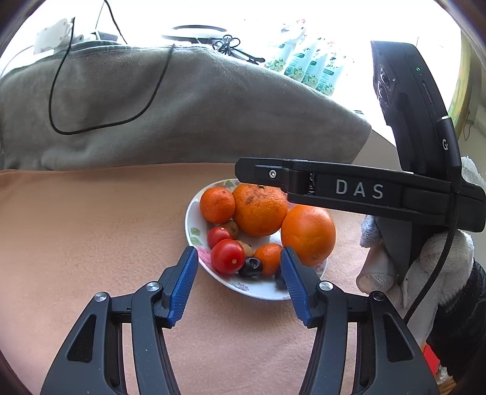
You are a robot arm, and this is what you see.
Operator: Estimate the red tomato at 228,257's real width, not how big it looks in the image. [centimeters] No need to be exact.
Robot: About 3 centimeters.
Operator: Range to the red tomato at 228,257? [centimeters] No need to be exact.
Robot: About 15 centimeters.
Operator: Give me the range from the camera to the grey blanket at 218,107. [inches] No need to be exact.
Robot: About 9 inches.
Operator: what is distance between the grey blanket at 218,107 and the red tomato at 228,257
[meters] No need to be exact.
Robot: About 0.19 meters.
